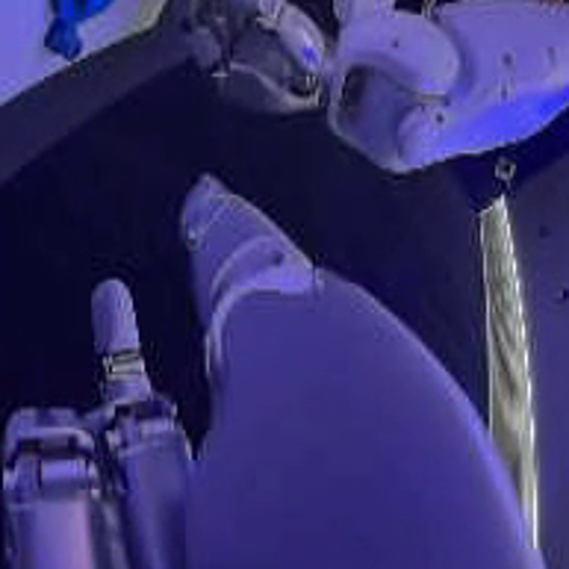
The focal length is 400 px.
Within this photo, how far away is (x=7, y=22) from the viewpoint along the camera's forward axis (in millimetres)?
178

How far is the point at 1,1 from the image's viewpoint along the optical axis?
0.162m

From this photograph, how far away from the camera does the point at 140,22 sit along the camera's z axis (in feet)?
1.134

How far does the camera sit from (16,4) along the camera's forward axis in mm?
175

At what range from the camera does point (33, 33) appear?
209 millimetres
